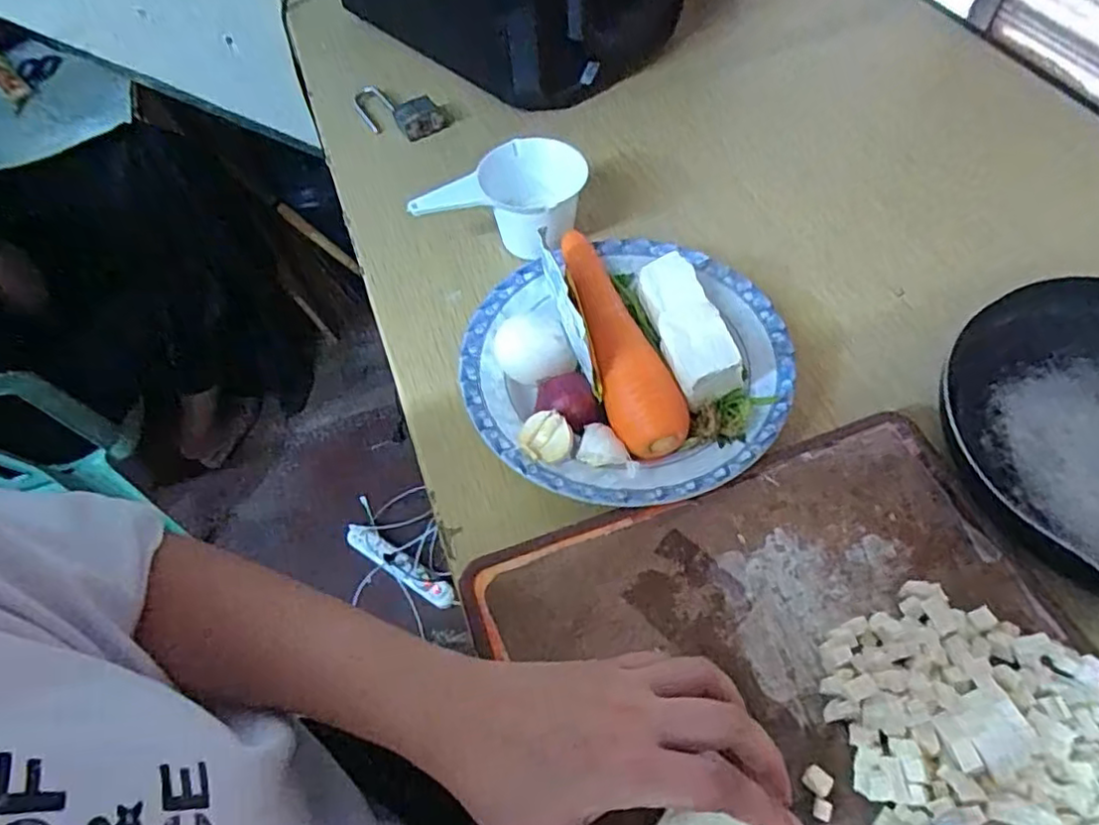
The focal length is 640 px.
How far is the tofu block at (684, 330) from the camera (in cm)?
42.4
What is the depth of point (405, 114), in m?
0.629
